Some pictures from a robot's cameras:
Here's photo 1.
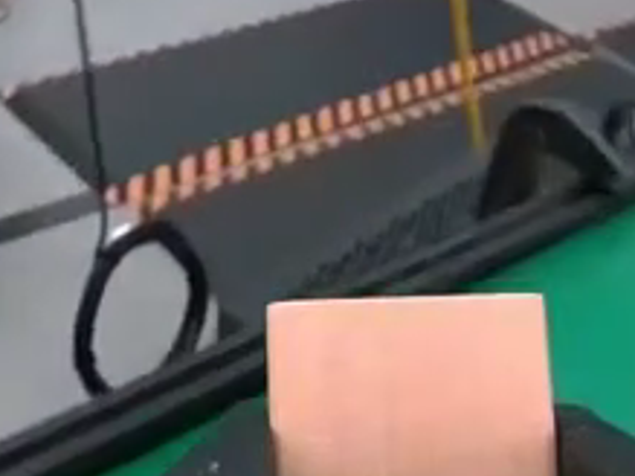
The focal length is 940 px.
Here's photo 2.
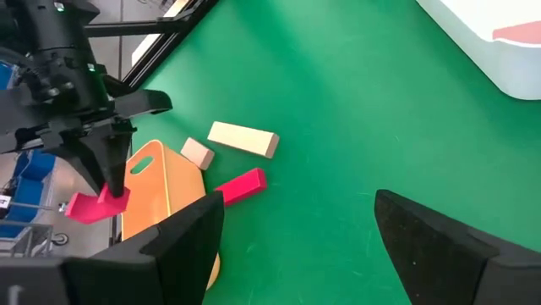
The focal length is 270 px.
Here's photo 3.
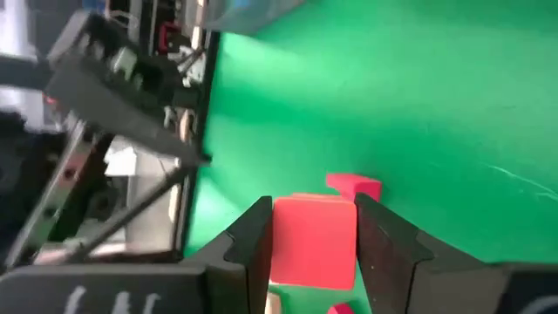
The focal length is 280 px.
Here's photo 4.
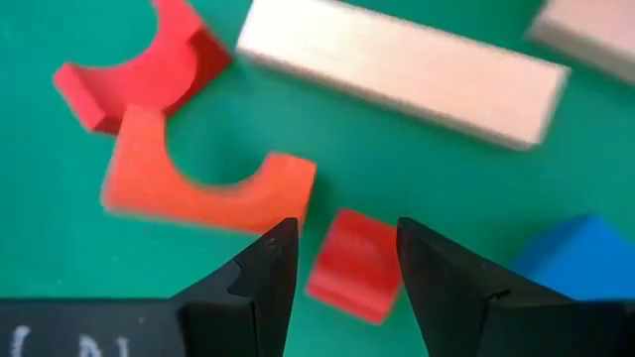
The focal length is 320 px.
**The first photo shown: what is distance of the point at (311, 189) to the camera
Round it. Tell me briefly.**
186 cm, roughly.

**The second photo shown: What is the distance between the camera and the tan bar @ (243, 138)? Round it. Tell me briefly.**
That's 35 cm.

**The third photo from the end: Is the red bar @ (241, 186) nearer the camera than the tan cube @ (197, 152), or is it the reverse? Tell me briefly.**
I'd say the red bar.

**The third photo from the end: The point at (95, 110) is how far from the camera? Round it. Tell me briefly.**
It's 27 cm away.

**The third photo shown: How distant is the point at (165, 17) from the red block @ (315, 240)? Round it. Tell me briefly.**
Somewhere around 411 cm.

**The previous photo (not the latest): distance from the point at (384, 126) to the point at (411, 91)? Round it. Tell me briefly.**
Best guess: 3 cm.

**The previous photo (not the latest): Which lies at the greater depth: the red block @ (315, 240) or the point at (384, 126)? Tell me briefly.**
The point at (384, 126) is the more distant one.

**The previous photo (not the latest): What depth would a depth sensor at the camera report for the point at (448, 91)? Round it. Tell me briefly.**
It's roughly 17 cm from the lens.

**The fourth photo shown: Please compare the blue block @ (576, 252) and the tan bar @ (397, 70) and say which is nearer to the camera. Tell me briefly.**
Should be the blue block.

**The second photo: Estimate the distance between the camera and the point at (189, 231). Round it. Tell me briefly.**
7 cm or so.

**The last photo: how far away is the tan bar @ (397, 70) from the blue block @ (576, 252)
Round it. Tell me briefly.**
It's about 9 cm.

